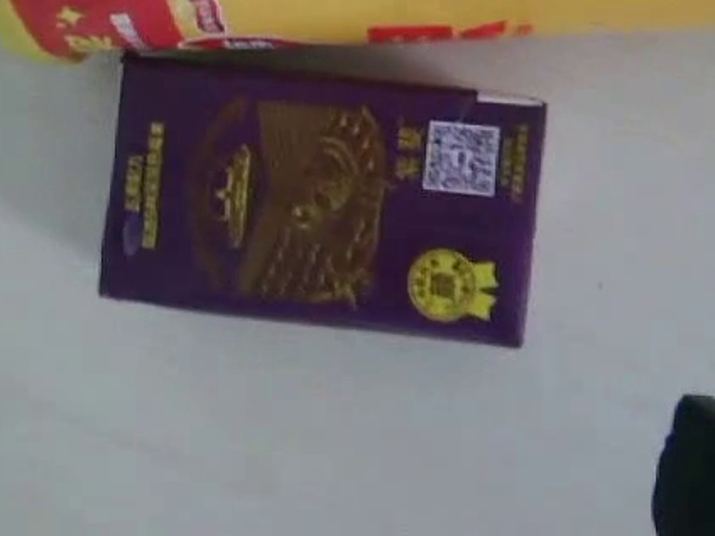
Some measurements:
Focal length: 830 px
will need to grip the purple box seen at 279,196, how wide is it around 0.047 meters
